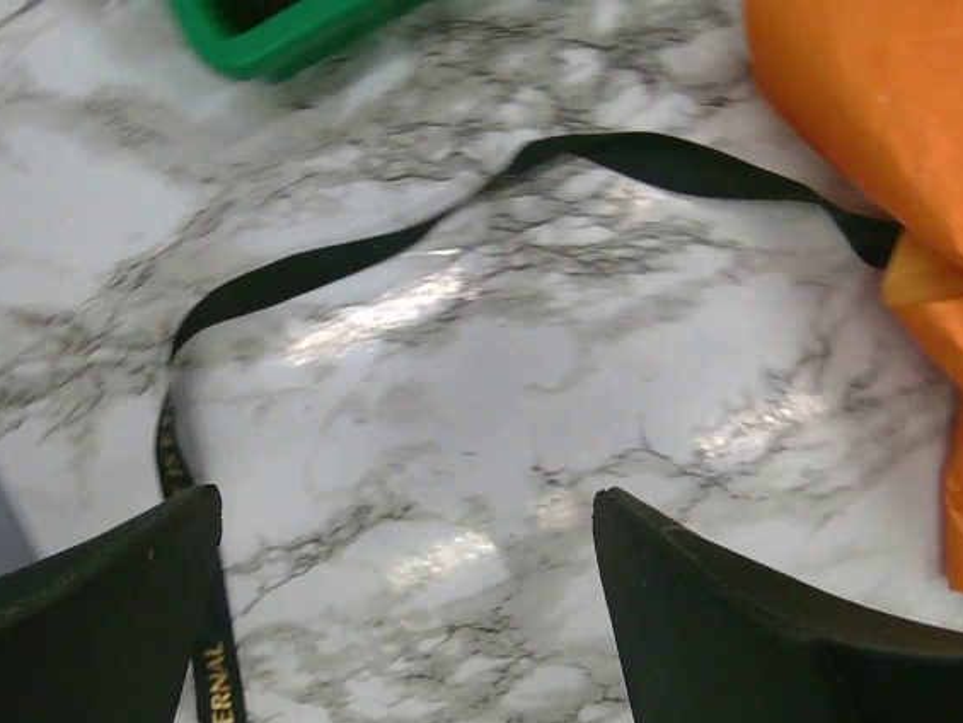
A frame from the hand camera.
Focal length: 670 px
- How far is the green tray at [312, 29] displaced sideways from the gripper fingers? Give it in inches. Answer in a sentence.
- The TCP must translate sideways to align with the green tray, by 1.4 inches to the left.
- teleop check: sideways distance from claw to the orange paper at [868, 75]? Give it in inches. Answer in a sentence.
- The off-center distance of the orange paper at [868, 75] from the gripper centerline is 7.0 inches to the right.
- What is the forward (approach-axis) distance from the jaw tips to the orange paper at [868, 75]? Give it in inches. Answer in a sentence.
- The approach depth from the fingertips to the orange paper at [868, 75] is about 7.4 inches.
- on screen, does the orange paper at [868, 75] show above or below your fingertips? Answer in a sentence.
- The orange paper at [868, 75] appears above the fingertips in the image.
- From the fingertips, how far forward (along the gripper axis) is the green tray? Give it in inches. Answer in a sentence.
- For the fingertips to be even with the green tray, the arm must advance 7.1 inches.
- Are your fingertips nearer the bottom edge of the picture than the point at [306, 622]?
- No.
